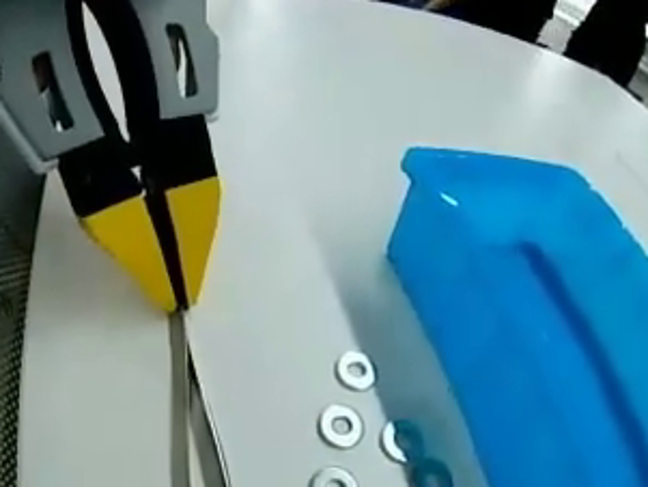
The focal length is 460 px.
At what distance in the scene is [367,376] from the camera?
16.0cm

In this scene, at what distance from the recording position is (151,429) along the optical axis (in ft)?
0.41

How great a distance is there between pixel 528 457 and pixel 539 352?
0.107ft

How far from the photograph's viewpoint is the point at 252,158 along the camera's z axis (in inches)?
9.71

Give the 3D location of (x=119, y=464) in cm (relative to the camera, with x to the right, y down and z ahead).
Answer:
(-5.9, 6.6, 11.4)

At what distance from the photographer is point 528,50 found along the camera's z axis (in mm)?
761

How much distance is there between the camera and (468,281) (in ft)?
0.50

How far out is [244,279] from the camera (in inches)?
7.12

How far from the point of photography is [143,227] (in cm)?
14.0

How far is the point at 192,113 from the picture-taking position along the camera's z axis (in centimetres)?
14.3

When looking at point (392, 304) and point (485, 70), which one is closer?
point (392, 304)

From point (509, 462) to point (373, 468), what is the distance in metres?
0.05

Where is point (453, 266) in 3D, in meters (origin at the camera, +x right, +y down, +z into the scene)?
(0.047, 0.007, 0.160)

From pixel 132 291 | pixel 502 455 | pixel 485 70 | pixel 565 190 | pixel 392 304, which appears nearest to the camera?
pixel 502 455

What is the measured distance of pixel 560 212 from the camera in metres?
0.23

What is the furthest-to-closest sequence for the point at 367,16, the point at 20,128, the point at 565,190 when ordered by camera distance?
the point at 367,16 → the point at 565,190 → the point at 20,128

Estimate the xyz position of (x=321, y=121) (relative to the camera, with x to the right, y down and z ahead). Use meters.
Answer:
(0.001, -0.081, 0.297)

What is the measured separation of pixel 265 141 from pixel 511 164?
139 mm

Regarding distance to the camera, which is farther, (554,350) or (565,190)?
(565,190)

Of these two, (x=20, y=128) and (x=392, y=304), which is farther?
(x=392, y=304)

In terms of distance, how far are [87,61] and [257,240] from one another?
0.345ft

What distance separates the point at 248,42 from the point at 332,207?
25.6cm

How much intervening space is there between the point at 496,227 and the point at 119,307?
183 mm
